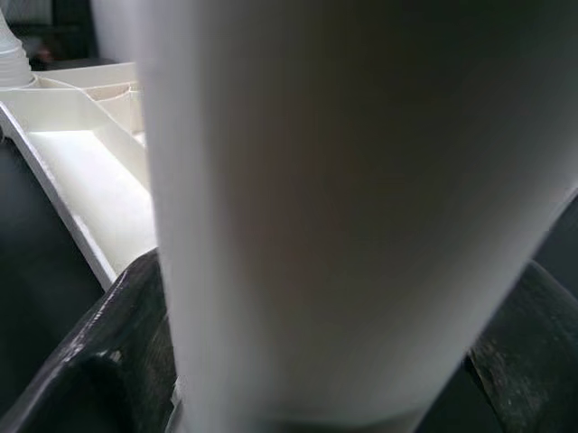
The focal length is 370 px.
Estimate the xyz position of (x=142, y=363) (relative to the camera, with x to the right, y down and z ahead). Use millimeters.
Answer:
(-26, 27, 63)

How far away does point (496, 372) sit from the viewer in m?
0.067

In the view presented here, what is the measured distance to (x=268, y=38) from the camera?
38 mm

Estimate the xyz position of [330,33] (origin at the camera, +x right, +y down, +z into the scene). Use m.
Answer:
(0.004, -0.018, 0.038)

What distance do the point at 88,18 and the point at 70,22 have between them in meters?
0.037

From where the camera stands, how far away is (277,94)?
41 millimetres

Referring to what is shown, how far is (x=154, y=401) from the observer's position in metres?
0.068

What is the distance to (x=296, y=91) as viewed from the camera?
0.042 meters

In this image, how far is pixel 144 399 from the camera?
65 mm

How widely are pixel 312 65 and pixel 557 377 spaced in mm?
60

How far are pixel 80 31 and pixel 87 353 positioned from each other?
99.1 centimetres

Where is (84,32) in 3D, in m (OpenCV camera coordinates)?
(-0.472, -0.407, 0.833)

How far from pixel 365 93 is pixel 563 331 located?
0.048 m

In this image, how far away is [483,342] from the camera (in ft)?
0.220

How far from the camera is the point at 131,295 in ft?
0.208

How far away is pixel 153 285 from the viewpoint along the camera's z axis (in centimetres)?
6.7
